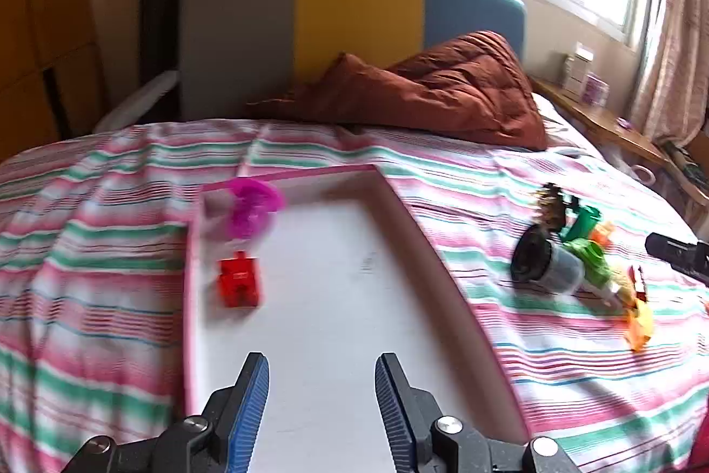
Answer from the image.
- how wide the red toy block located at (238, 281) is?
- 34 mm
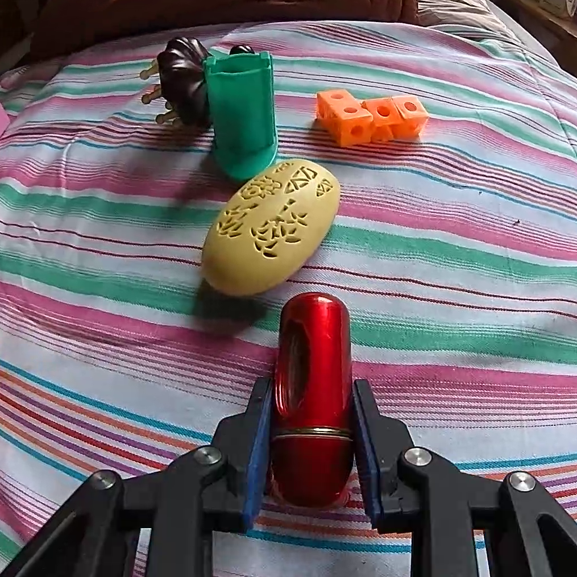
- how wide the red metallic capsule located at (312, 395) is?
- 24 mm
